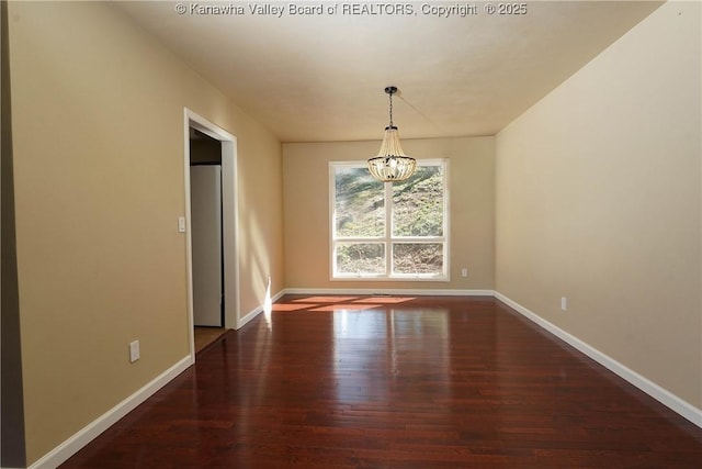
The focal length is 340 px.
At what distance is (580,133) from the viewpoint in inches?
116

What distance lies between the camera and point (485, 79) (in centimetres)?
310

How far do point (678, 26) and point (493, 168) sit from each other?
3.25 meters

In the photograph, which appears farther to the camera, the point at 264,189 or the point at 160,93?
the point at 264,189

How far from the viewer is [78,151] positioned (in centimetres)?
177

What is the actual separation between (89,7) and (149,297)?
1725 mm

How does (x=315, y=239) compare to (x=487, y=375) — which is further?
(x=315, y=239)

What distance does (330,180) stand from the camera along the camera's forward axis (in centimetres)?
550

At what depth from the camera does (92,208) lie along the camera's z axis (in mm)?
1851

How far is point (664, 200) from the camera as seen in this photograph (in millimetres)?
2111

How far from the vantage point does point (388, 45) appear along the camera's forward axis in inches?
97.3

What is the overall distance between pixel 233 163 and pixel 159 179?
4.29 feet

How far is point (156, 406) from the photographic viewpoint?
2189 mm

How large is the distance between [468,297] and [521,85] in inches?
124

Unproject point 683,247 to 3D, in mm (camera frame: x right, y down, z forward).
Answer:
(1944, 77, 1990)

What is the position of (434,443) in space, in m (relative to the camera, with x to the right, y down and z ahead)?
(0.44, 1.10, 1.80)

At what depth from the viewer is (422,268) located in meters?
5.48

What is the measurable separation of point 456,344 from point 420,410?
49.3 inches

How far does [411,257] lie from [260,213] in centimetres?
247

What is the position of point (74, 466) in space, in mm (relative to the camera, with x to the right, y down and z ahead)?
(-1343, 1123, 1653)

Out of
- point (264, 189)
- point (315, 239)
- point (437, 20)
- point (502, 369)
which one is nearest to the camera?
point (437, 20)

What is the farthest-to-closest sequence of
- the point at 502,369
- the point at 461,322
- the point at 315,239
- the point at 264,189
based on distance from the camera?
the point at 315,239 > the point at 264,189 > the point at 461,322 > the point at 502,369
